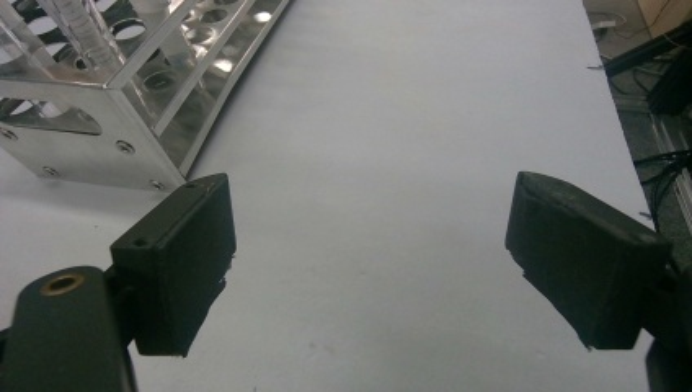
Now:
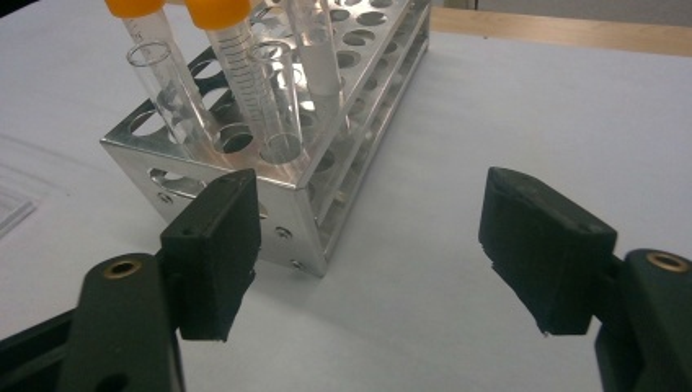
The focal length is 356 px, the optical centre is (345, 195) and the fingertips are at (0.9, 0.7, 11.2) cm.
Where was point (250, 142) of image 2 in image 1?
[69, 56]
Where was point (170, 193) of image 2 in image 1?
[12, 127]
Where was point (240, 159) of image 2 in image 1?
[59, 70]
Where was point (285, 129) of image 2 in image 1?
[105, 43]
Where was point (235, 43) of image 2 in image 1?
out of view
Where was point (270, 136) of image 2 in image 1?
[87, 49]
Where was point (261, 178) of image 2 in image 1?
[74, 83]
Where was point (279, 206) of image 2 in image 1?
[104, 113]
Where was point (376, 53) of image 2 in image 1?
out of view
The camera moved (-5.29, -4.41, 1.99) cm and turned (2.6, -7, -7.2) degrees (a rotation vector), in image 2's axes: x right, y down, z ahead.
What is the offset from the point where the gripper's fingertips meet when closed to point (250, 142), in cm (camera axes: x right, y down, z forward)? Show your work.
Same point in image 1: (69, 56)
Lens distortion: small
Corrected for the turn = (69, 56) rotated by (-2.6, 7, 7.2) degrees = (153, 57)
Disparity in x = 153 - 250 = -97 px
Pixels from centre = 153 - 345 = -192 px
Depth = (focal length * move right - pixels from centre * move ahead) / disparity = (356 * (-5.29) - (-192) * 1.99) / (-97) = (-1883.24 - (-382.08)) / (-97) = -1501.16 / (-97) = 15.5 cm
Right of the camera = (x - centre x) * depth / focal length = (250 - 345) * 15.5 / 356 = -4.1 cm
Down from the camera = (y - centre y) * depth / focal length = (142 - 195) * 15.5 / 356 = -2.3 cm
Offset = (right, down, depth) - fingertips = (-4.1, -2.3, 15.5) - (0.9, 0.7, 11.2) = (-5.0, -3.0, 4.3) cm
Is that point where the fingertips would close? no
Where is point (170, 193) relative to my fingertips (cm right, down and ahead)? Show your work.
Same point in image 1: (12, 127)
Lens distortion: small
Corrected for the turn = (12, 127) rotated by (-2.6, 7, 7.2) degrees = (97, 115)
Disparity in y = 115 - 193 = -78 px
Pixels from centre = 115 - 195 = -80 px
Depth = (focal length * move down - pixels from centre * move ahead) / disparity = (356 * (-4.41) - (-80) * 1.99) / (-78) = (-1569.96 - (-159.2)) / (-78) = -1410.76 / (-78) = 18.1 cm
Right of the camera = (x - centre x) * depth / focal length = (170 - 345) * 18.1 / 356 = -8.9 cm
Down from the camera = (y - centre y) * depth / focal length = (193 - 195) * 18.1 / 356 = -0.1 cm
Offset = (right, down, depth) - fingertips = (-8.9, -0.1, 18.1) - (0.9, 0.7, 11.2) = (-9.8, -0.8, 6.9) cm
Is that point where the fingertips would close? no
